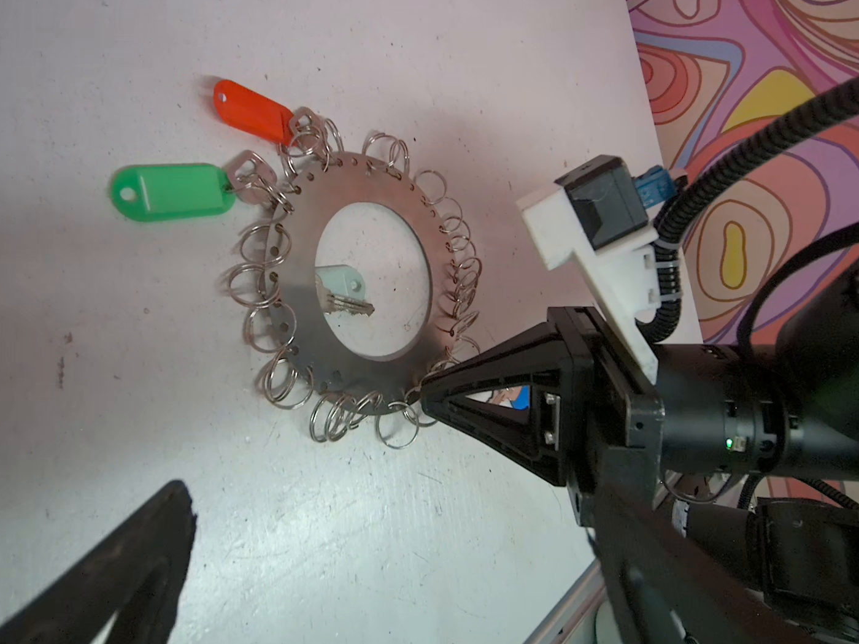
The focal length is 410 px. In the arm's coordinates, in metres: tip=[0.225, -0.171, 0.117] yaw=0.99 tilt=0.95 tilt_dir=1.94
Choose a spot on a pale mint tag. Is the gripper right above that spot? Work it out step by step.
Pale mint tag: pixel (342, 286)
Spot straight below the gripper: (226, 455)
Offset right in the picture ≈ 0.054 m
Offset up in the picture ≈ 0.076 m
Picture right, in the arm's axes = (cos(yaw), sin(yaw)) = (cos(0.99), sin(0.99)) = (0.549, 0.836)
Picture up, in the arm's axes = (-sin(yaw), cos(yaw)) = (-0.836, 0.549)
Move = offset right × picture right + offset up × picture up = 0.054 × (0.549, 0.836) + 0.076 × (-0.836, 0.549) = (-0.034, 0.087) m
New position = tip + move = (0.225, -0.171) + (-0.034, 0.087) = (0.191, -0.084) m
Length of the move = √((-0.034)² + 0.087²) = 0.093 m
Lined up (within 0.02 m)? 0.093 ≥ 0.02, so no
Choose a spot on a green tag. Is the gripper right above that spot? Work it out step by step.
Green tag: pixel (173, 191)
Spot straight below the gripper: (226, 455)
Offset right in the picture ≈ -0.034 m
Offset up in the picture ≈ 0.102 m
Picture right, in the arm's axes = (cos(yaw), sin(yaw)) = (cos(0.99), sin(0.99)) = (0.549, 0.836)
Picture up, in the arm's axes = (-sin(yaw), cos(yaw)) = (-0.836, 0.549)
Move = offset right × picture right + offset up × picture up = -0.034 × (0.549, 0.836) + 0.102 × (-0.836, 0.549) = (-0.104, 0.028) m
New position = tip + move = (0.225, -0.171) + (-0.104, 0.028) = (0.121, -0.143) m
Length of the move = √((-0.104)² + 0.028²) = 0.108 m
Lined up (within 0.02 m)? 0.108 ≥ 0.02, so no
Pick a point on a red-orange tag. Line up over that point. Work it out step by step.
Red-orange tag: pixel (253, 111)
Spot straight below the gripper: (226, 455)
Offset right in the picture ≈ -0.006 m, after correcting for the viewing angle (in raw pixels, the point is right of the landing spot)
Offset up in the picture ≈ 0.147 m
Picture right, in the arm's axes = (cos(yaw), sin(yaw)) = (cos(0.99), sin(0.99)) = (0.549, 0.836)
Picture up, in the arm's axes = (-sin(yaw), cos(yaw)) = (-0.836, 0.549)
Move = offset right × picture right + offset up × picture up = -0.006 × (0.549, 0.836) + 0.147 × (-0.836, 0.549) = (-0.126, 0.076) m
New position = tip + move = (0.225, -0.171) + (-0.126, 0.076) = (0.099, -0.095) m
Length of the move = √((-0.126)² + 0.076²) = 0.147 m
Lined up before moving (within 0.02 m)? 0.147 ≥ 0.02, so no
